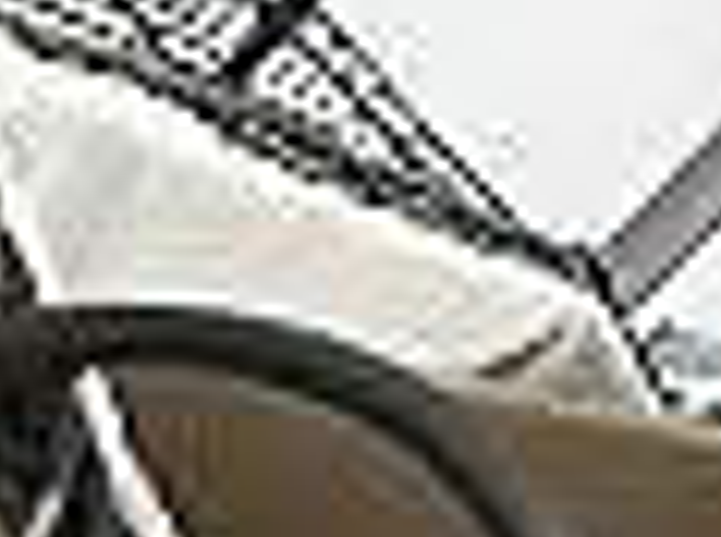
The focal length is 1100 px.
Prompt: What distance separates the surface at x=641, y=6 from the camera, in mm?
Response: 1276 millimetres

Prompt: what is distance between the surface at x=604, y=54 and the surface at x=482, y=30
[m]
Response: 0.267 metres

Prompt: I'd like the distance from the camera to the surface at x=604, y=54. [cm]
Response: 130.7 centimetres

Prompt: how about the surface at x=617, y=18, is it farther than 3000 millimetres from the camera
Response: No

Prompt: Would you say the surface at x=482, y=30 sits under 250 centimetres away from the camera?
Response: Yes

